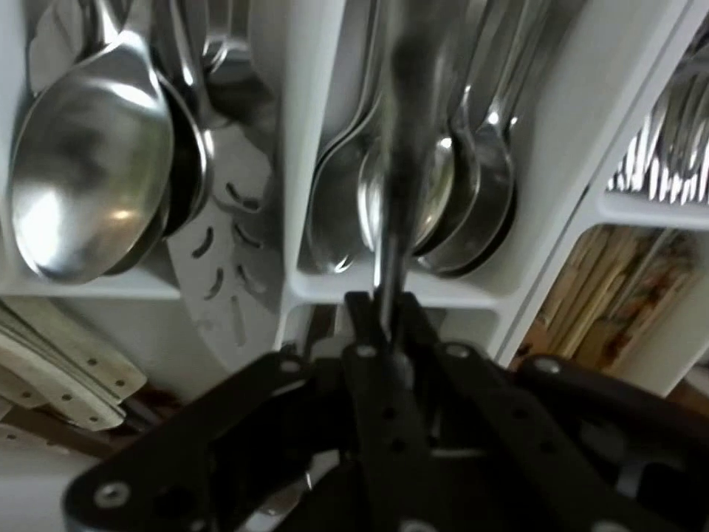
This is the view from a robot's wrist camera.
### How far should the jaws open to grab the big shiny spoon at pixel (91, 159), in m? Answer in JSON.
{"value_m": 0.056}

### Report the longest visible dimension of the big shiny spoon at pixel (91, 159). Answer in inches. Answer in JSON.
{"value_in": 3.6}

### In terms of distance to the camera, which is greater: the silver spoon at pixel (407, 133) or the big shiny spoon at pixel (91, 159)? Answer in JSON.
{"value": "big shiny spoon"}

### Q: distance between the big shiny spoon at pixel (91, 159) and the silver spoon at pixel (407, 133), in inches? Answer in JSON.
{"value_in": 4.7}

